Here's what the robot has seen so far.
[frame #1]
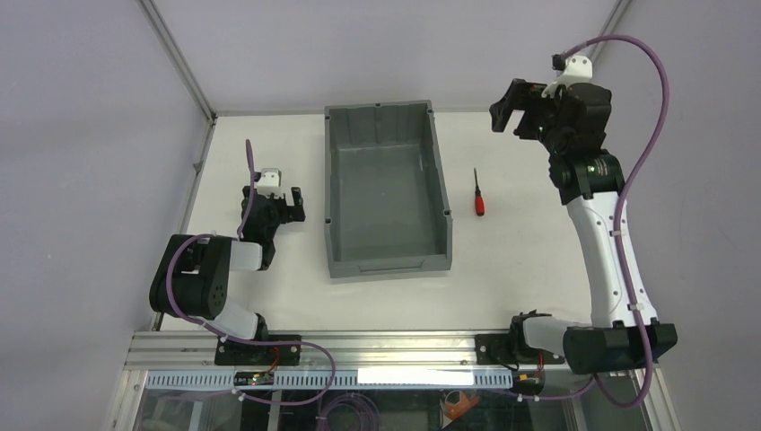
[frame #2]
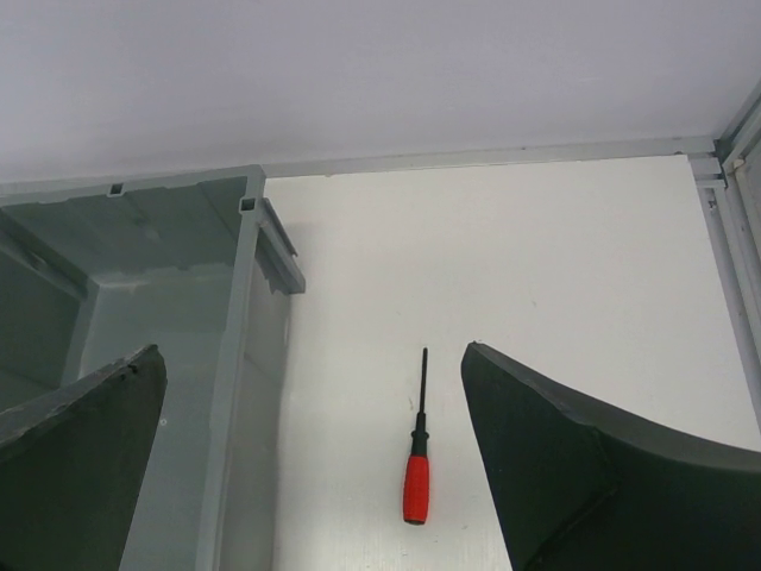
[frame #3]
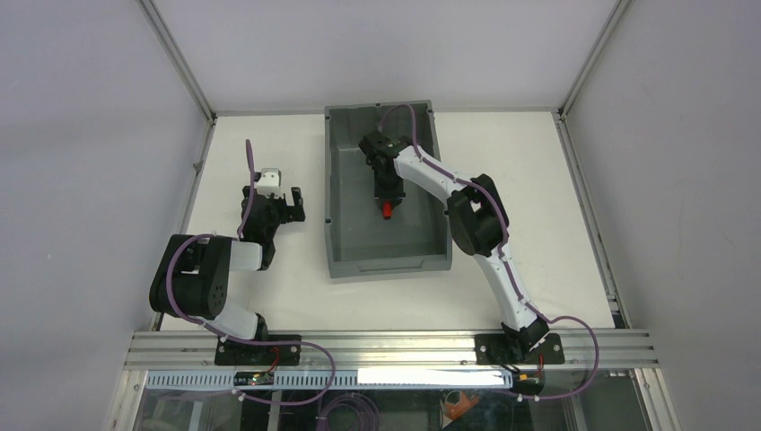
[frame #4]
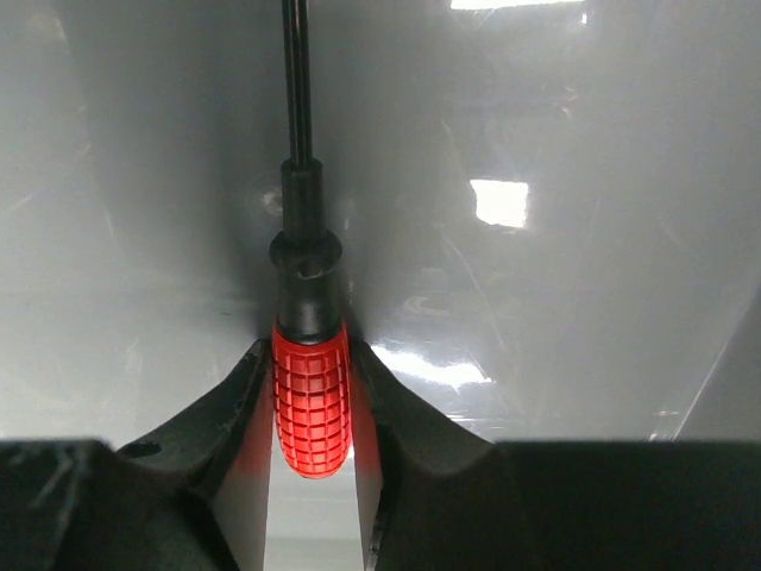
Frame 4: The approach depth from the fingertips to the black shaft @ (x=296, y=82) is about 0.6 inches.
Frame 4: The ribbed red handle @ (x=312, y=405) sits 0.7 inches from the gripper's fingertips.
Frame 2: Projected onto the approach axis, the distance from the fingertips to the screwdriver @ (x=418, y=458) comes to 3.7 inches.
